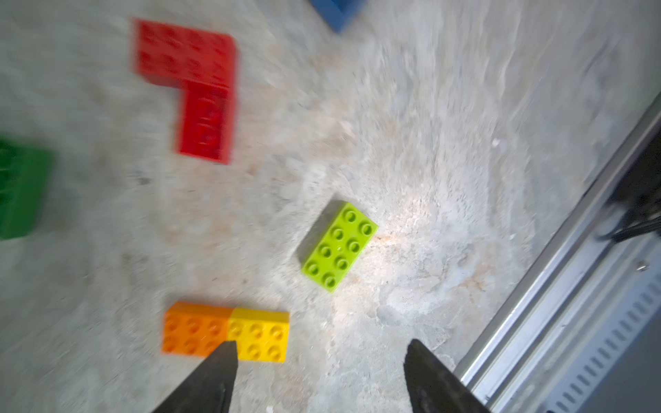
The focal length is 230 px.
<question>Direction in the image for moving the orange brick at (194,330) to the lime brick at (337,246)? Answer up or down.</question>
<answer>Up</answer>
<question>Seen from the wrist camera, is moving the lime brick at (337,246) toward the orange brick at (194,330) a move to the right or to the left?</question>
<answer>Left</answer>
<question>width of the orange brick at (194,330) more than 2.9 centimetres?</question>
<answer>Yes</answer>
